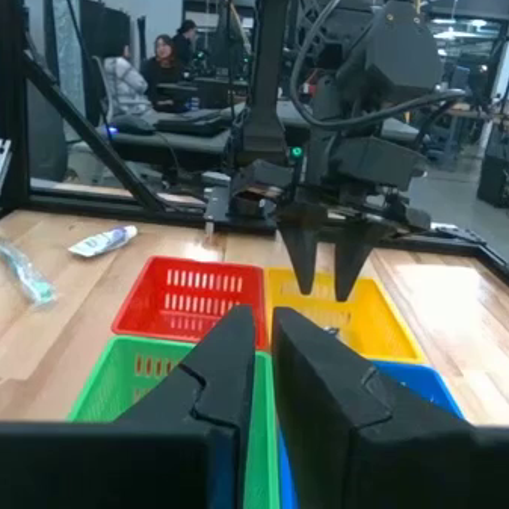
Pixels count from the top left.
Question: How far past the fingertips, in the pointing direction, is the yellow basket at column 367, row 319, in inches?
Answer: 12.6 inches from the fingertips.

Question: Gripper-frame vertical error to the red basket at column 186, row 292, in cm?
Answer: Go 16.3 centimeters down.

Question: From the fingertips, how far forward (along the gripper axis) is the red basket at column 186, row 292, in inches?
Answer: Estimated 13.6 inches.

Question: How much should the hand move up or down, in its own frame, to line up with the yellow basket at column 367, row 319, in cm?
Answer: Move the gripper 18.0 centimeters down.

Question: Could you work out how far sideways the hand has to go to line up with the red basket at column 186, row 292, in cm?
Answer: 5.0 centimeters to the left.

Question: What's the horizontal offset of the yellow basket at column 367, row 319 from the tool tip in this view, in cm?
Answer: Approximately 12.6 centimeters to the right.

